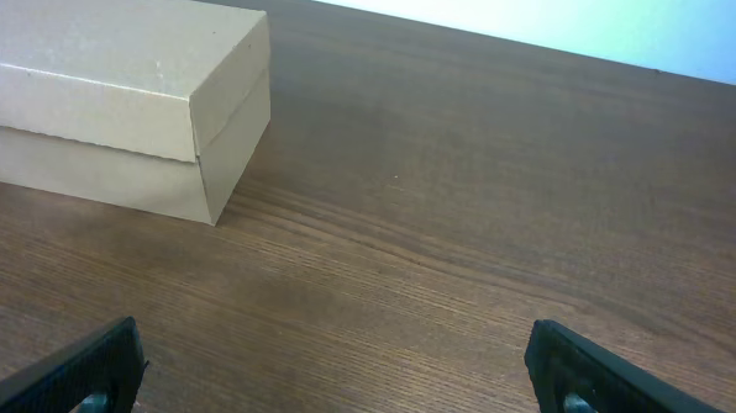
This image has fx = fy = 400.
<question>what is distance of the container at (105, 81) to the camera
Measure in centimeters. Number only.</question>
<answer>21.2</answer>
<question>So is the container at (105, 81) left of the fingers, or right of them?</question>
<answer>left</answer>
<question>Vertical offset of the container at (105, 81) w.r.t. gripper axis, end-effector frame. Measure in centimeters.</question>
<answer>up: 3.6</answer>
